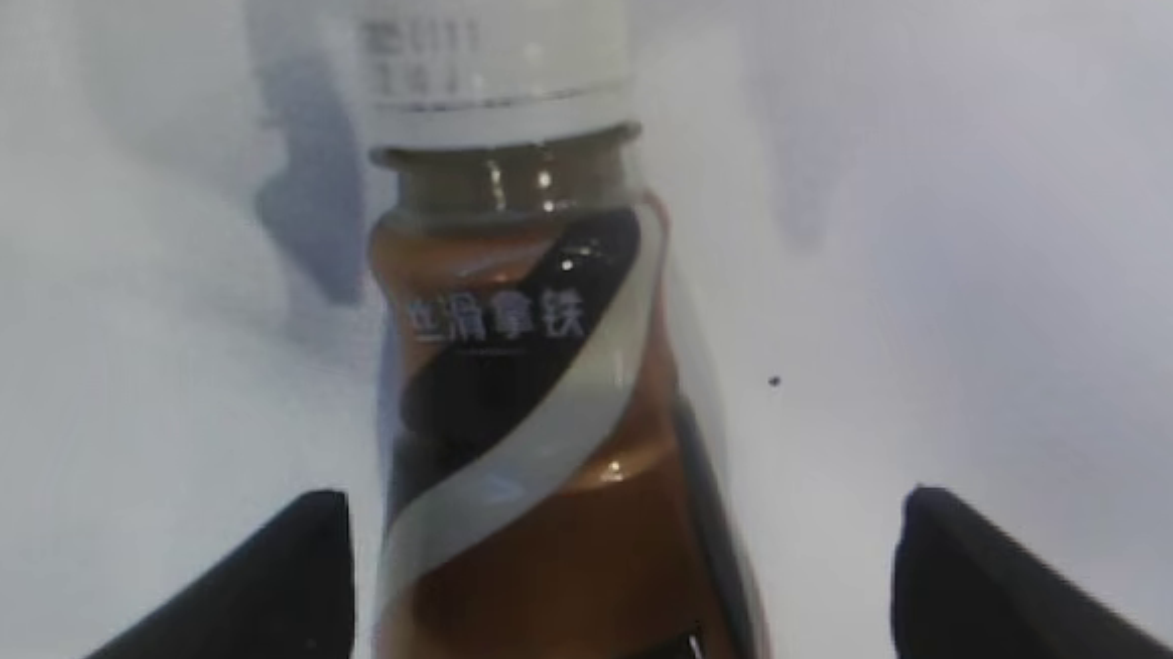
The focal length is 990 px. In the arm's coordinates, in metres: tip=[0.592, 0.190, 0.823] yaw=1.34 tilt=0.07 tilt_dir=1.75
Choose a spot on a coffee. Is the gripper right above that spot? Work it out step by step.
Coffee: pixel (549, 516)
Where the gripper would land: (626, 561)
Offset right in the picture ≈ -0.010 m
Offset up in the picture ≈ 0.007 m
Picture right, in the arm's axes = (cos(yaw), sin(yaw)) = (cos(1.34), sin(1.34)) = (0.229, 0.973)
Picture up, in the arm's axes = (-sin(yaw), cos(yaw)) = (-0.973, 0.229)
Move = offset right * picture right + offset up * picture up = -0.010 * (0.229, 0.973) + 0.007 * (-0.973, 0.229) = (-0.009, -0.008) m
Target = tip + move = (0.592, 0.190) + (-0.009, -0.008) = (0.583, 0.182) m
Distance to move = sqrt((-0.009)^2 + (-0.008)^2) = 0.012 m
Lined up (within 0.02 m)? 0.012 < 0.02, so yes
